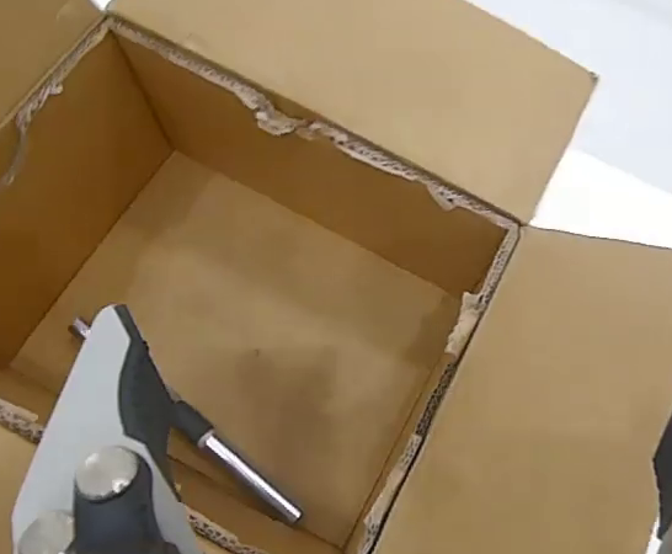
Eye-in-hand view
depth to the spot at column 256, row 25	15 in
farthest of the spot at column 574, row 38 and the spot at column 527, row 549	the spot at column 574, row 38
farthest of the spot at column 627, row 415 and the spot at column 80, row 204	the spot at column 80, row 204
